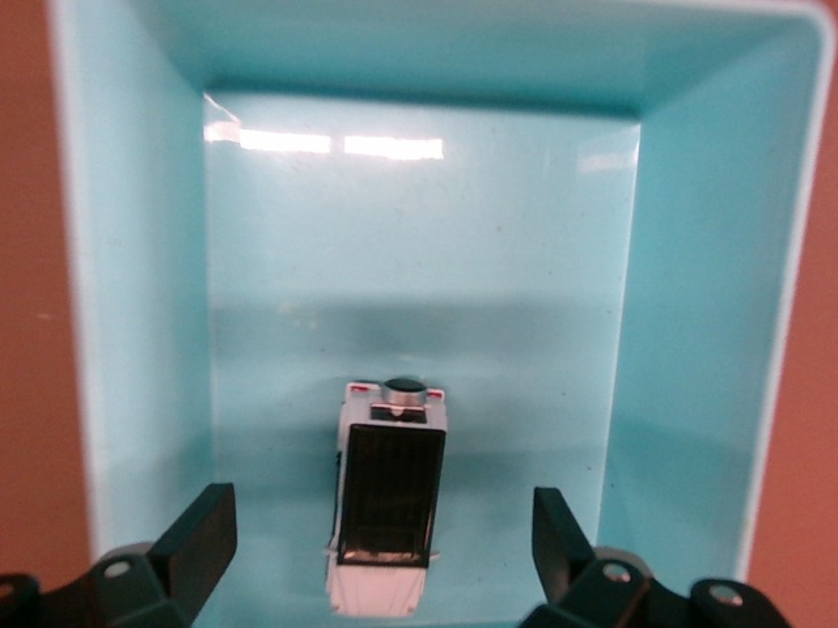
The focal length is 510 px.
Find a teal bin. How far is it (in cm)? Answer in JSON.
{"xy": [528, 206], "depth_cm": 26.2}
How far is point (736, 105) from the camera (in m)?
0.200
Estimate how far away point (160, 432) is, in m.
0.205
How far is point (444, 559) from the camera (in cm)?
29.0
